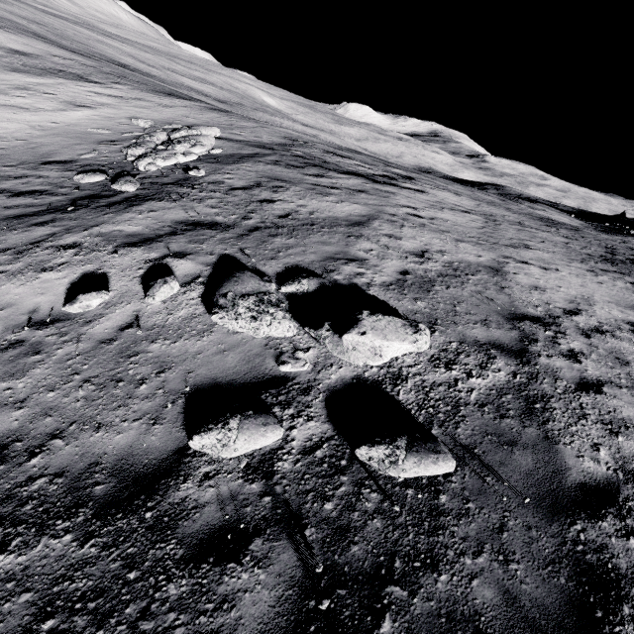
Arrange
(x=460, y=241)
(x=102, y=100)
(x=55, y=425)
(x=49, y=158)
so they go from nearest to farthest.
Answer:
1. (x=55, y=425)
2. (x=460, y=241)
3. (x=49, y=158)
4. (x=102, y=100)

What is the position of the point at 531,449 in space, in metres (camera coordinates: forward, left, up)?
(4.10, -2.77, -1.71)

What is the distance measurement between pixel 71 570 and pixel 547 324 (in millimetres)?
8590

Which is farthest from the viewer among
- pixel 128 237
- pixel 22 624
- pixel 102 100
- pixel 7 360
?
pixel 102 100

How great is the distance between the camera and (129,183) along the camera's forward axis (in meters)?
9.46

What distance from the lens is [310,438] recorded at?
13.5ft

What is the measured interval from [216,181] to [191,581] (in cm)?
1070

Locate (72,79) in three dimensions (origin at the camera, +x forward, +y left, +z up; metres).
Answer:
(20.64, 15.90, 15.45)

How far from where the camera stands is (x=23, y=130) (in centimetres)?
1414

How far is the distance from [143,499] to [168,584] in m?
0.92

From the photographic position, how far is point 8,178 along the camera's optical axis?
35.0ft

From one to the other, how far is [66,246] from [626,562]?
10.5 metres

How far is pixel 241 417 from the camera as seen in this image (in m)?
4.11

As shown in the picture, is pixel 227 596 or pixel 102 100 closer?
pixel 227 596

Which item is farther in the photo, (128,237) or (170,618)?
(128,237)

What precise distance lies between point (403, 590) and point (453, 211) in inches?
587

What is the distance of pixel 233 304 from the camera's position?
18.5 feet

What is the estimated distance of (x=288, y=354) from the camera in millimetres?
5070

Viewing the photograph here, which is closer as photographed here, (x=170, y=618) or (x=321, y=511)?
(x=170, y=618)

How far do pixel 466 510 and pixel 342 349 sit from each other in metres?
2.46

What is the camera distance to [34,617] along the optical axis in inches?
108

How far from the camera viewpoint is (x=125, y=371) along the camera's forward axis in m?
4.88

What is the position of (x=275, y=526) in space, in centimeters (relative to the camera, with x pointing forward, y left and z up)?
(330, 43, -218)
